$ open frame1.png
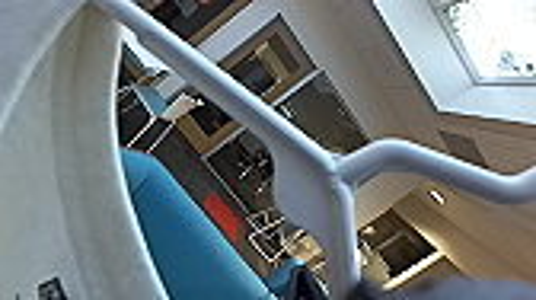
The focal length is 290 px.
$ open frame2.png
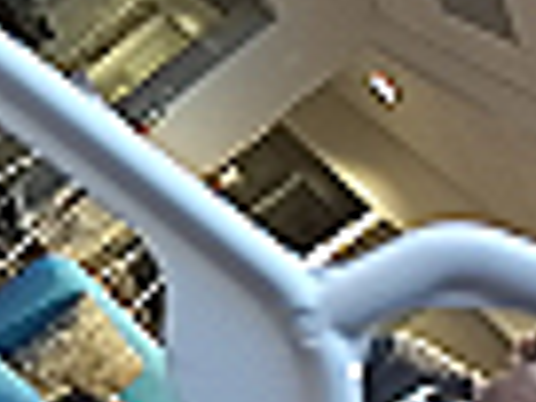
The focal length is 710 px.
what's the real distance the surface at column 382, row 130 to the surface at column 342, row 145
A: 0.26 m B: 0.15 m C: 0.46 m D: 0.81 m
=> A
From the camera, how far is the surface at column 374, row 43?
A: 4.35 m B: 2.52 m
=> A
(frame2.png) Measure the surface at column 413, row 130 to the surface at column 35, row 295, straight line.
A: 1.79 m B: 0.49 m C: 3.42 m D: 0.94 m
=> C
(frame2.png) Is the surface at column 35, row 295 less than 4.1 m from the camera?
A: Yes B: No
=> A
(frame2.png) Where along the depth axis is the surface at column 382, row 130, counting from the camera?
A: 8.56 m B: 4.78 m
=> B
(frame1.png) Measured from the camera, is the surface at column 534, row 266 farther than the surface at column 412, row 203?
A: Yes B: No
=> B
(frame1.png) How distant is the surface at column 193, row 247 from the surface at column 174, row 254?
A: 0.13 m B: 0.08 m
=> B
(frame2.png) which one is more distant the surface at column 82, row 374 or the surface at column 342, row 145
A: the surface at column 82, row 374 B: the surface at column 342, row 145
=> B
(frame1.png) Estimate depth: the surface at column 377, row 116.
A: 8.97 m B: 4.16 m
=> B
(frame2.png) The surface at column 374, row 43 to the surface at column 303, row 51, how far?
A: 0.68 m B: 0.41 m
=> B
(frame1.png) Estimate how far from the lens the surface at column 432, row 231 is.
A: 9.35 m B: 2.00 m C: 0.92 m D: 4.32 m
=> D
